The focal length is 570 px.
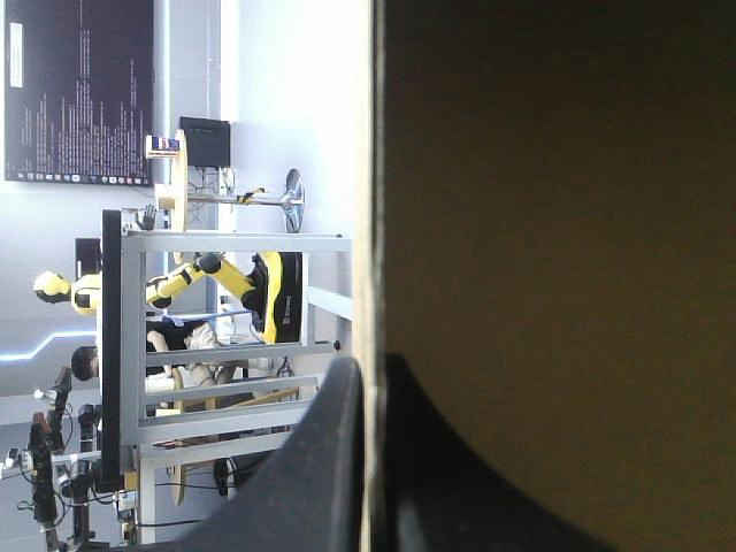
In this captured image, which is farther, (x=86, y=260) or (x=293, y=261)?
(x=86, y=260)

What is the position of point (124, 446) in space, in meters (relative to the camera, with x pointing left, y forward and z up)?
(0.735, 1.769, -0.615)

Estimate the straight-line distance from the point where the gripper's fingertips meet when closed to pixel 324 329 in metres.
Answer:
3.097

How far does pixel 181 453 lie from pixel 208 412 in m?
0.186

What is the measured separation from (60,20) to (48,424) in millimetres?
4330

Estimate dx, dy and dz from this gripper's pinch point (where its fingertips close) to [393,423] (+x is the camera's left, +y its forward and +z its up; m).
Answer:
(-0.003, -0.031, 0.004)

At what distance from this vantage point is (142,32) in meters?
5.444

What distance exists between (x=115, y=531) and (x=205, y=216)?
3.217 meters

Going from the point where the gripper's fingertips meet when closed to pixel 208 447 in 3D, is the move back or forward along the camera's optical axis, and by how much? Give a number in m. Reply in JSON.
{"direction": "forward", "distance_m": 1.950}

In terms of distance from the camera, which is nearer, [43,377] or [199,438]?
[199,438]

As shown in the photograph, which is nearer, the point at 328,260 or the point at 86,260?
the point at 328,260

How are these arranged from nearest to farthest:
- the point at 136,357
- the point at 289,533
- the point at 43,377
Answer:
the point at 289,533
the point at 136,357
the point at 43,377

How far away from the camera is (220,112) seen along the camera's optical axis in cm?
570.1

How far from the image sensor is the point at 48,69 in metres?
5.099

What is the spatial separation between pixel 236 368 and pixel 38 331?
2.442 meters

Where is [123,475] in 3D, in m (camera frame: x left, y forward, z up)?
(0.727, 1.742, -0.692)

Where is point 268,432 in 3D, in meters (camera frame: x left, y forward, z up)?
(0.369, 2.218, -0.721)

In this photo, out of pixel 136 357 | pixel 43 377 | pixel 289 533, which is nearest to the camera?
pixel 289 533

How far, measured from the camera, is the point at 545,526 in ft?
0.201

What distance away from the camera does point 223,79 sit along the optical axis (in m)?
5.689

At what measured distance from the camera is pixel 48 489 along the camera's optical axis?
6.562 feet

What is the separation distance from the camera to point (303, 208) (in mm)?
3719

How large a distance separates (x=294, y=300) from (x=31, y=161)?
124.11 inches

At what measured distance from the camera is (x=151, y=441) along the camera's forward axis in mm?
1783

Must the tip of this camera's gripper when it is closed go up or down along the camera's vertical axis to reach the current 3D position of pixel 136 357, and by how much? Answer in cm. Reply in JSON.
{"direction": "down", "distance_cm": 30.2}

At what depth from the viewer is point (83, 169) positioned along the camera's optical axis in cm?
522.5

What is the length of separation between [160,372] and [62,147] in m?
3.056
